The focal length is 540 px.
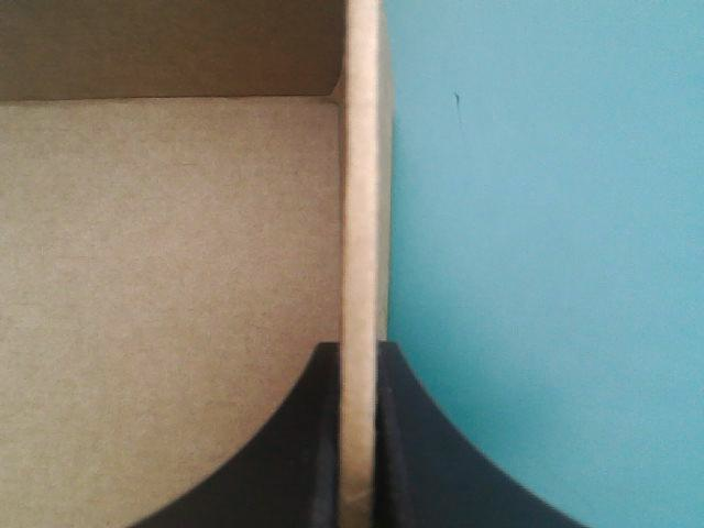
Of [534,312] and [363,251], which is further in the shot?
[534,312]

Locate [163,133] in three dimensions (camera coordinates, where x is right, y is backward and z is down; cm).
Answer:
(-5.9, -17.2, -3.3)

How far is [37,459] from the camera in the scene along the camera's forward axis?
0.170 metres

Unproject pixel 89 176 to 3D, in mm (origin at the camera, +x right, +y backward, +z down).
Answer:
(-82, -173, -20)

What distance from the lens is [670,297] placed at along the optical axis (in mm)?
185

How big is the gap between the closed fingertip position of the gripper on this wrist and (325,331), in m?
0.050

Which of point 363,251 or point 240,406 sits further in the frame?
point 240,406

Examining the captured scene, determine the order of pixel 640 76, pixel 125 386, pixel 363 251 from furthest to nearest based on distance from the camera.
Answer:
pixel 640 76 > pixel 125 386 > pixel 363 251

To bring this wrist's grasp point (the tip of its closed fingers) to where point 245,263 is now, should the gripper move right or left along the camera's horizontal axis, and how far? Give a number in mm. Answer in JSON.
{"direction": "left", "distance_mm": 34}

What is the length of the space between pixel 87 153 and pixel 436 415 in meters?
0.140

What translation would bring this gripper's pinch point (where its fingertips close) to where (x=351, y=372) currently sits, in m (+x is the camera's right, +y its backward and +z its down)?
(-0.001, 0.036, -0.011)

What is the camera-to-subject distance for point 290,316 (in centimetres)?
17.0

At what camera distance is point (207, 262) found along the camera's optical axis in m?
0.170

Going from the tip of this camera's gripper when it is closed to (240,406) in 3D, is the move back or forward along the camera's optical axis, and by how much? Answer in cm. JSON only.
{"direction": "forward", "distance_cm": 4.8}

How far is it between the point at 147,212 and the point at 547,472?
15.5 cm

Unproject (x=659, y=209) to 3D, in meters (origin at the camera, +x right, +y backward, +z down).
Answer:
(0.107, -0.190, -0.010)

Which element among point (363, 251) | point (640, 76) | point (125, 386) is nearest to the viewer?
point (363, 251)

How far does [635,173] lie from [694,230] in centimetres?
2.7

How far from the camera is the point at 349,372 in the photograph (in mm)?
87

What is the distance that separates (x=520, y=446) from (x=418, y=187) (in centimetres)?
9.5

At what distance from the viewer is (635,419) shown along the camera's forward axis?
18.1 centimetres

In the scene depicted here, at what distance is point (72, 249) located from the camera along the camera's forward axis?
0.172 m

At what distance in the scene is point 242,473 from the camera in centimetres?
7.1

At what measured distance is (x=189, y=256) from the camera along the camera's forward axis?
17.0cm

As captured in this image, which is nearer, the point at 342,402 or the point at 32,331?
the point at 342,402

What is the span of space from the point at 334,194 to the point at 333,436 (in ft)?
0.328

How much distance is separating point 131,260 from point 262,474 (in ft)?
0.387
